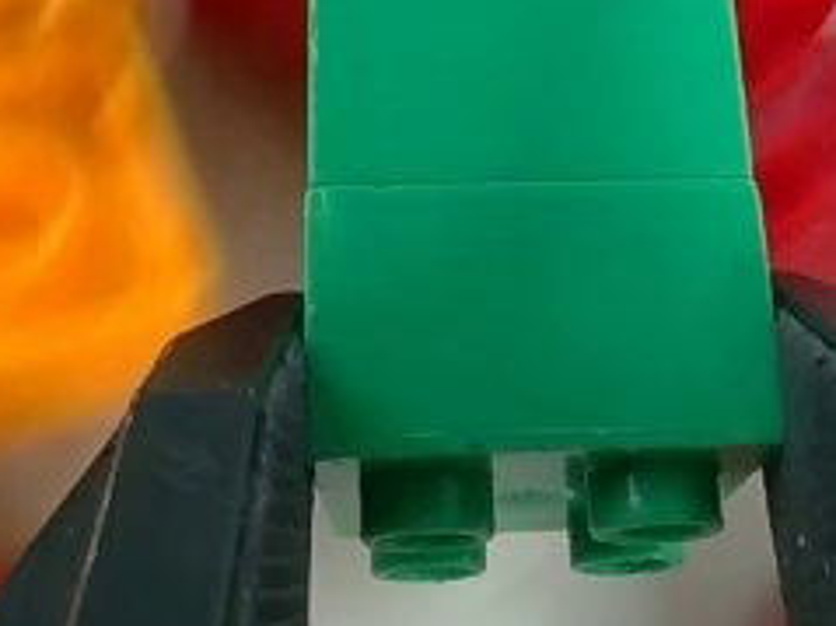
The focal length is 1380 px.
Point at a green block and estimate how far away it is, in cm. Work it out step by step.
Pixel: (529, 239)
Edge pixels: (304, 271), (769, 253)
Apparent size = √((769 − 304)² + (271 − 253)²) = 465 px
Physical size ≈ 3.1 cm
Distance = focal length × physical size / apparent size = 1380 × 3.1 / 465 = 9.2 cm
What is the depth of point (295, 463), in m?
0.083
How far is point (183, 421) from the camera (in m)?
0.075
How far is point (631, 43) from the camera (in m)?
0.100
